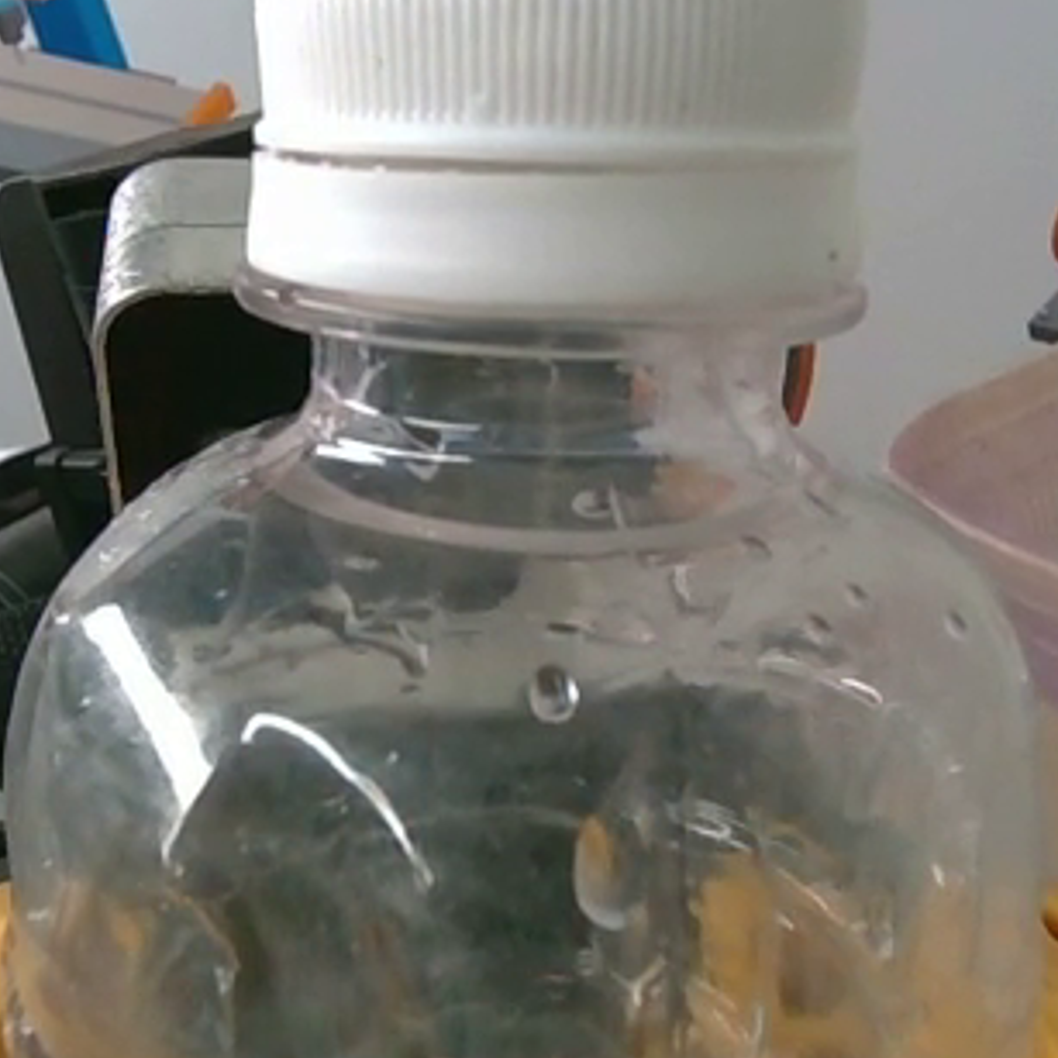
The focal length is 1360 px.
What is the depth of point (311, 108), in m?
0.064
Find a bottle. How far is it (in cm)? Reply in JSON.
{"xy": [522, 756], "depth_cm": 6.1}
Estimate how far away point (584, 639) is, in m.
0.063
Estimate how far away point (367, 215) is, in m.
0.063
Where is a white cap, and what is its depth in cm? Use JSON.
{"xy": [560, 15], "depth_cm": 5.8}
